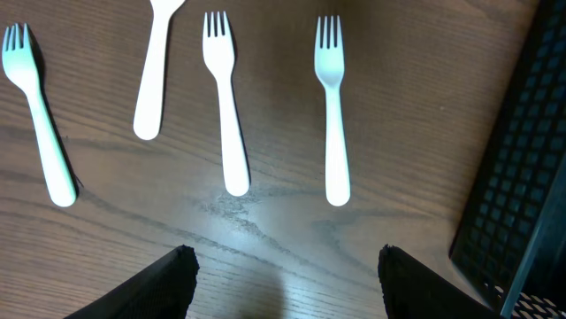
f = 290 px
Sweeping across the picture rightward, which of the white utensil handle at (337,158) or the white fork at (19,62) gets touched first? Format: JSON
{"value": "the white fork"}
If you pull the white fork at (19,62) toward the centre of the photo, on which side of it are you, left or right? Format: JSON
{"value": "right"}
Rejecting the object shown lower in the frame, which of the white utensil handle at (337,158) or the white fork at (19,62) would be chosen? Format: JSON
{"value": "the white fork"}
